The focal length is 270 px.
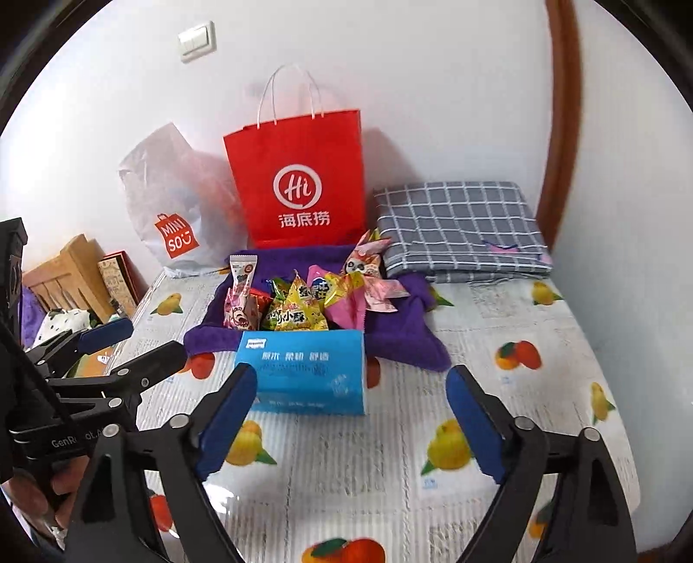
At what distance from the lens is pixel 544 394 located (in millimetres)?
274

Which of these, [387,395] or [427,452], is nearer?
[427,452]

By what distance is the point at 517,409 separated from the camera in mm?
270

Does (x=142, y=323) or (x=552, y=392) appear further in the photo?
(x=142, y=323)

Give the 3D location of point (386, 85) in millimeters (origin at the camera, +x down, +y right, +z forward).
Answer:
(-410, 69, 401)

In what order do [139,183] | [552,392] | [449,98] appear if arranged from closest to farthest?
[552,392] < [139,183] < [449,98]

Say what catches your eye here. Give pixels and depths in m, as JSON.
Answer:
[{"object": "blue tissue box", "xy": [303, 373], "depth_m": 0.277}, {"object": "yellow triangle pack", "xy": [299, 312], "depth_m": 0.340}, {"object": "red paper bag", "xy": [299, 178], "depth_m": 0.411}, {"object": "purple towel", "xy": [407, 338], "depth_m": 0.329}, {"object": "folded grey checked cloth", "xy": [459, 225], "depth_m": 0.483}, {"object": "white Miniso bag", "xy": [173, 204], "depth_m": 0.386}]

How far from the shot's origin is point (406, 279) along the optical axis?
16.43 inches

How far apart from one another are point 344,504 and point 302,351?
0.18 m

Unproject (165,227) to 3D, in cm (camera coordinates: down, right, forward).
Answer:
(-13.8, -38.1, 43.7)

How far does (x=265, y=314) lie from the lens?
0.40 meters

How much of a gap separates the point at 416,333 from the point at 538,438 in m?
0.28

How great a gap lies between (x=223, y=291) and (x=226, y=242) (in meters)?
0.12

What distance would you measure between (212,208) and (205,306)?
18.6 cm

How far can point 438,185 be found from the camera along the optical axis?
0.52 m

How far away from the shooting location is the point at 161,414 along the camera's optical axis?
0.945ft

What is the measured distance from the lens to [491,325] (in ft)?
1.23

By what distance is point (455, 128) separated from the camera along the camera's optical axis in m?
0.45
